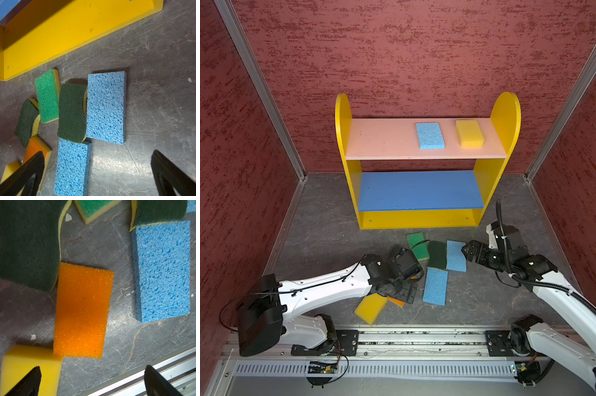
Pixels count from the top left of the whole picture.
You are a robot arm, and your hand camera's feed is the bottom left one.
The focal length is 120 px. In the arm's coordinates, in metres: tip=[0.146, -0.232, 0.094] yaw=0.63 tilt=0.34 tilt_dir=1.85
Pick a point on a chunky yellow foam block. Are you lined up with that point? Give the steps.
Chunky yellow foam block: at (27, 359)
Going straight down, the gripper lands at: (85, 337)
Gap right in the picture ≈ -0.073 m
Gap up in the picture ≈ -0.019 m
Picture right, in the arm's axes = (cos(yaw), sin(yaw)) = (cos(0.63), sin(0.63)) = (0.808, 0.589)
Picture up, in the arm's axes = (-sin(yaw), cos(yaw)) = (-0.589, 0.808)
Move = gap right · picture right + gap up · picture up = -0.073 · (0.808, 0.589) + (-0.019) · (-0.589, 0.808) = (-0.048, -0.058) m
Goal = tip + move = (0.146, -0.232) + (-0.048, -0.058) = (0.098, -0.290) m
Length of the move = √((-0.048)² + (-0.058)²) = 0.075 m
Lined up (within 0.02 m)? 0.075 ≥ 0.02, so no
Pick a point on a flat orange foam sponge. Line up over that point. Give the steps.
Flat orange foam sponge: at (82, 310)
Going straight down, the gripper lands at: (85, 337)
Gap right in the picture ≈ -0.004 m
Gap up in the picture ≈ 0.035 m
Picture right, in the arm's axes = (cos(yaw), sin(yaw)) = (cos(0.63), sin(0.63)) = (0.808, 0.589)
Picture up, in the arm's axes = (-sin(yaw), cos(yaw)) = (-0.589, 0.808)
Move = gap right · picture right + gap up · picture up = -0.004 · (0.808, 0.589) + 0.035 · (-0.589, 0.808) = (-0.024, 0.026) m
Goal = tip + move = (0.146, -0.232) + (-0.024, 0.026) = (0.122, -0.206) m
Length of the move = √((-0.024)² + 0.026²) = 0.035 m
Lined up already (within 0.02 m)? 0.035 ≥ 0.02, so no
